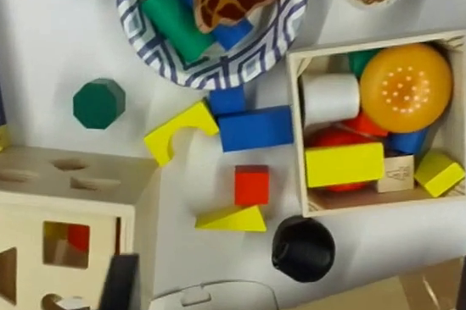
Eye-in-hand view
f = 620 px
Prompt: If the green cylinder at 168,11 should be pushed toward the blue block at 259,128, do the fingers go on its left or right side in the camera image?
Response: left

Prompt: If the wrist camera were aimed at the blue block at 259,128, which way should it pan to aim at the green cylinder at 168,11, left or right?
Response: left

Prompt: If this photo were flipped upside down, would the green block at 100,96 appear above the green cylinder at 168,11?
Response: yes

Prompt: Zoomed in at the bottom of this image and scrolling up, which of the green cylinder at 168,11 or the blue block at 259,128 comes into view first?
Response: the blue block

Prompt: For someone looking through this camera's viewfinder, is the green block at 100,96 on their left or right?
Response: left

Prompt: A card covers exactly one half of the image, right or left. Which half must it be if the green block at 100,96 is hidden?
Response: left

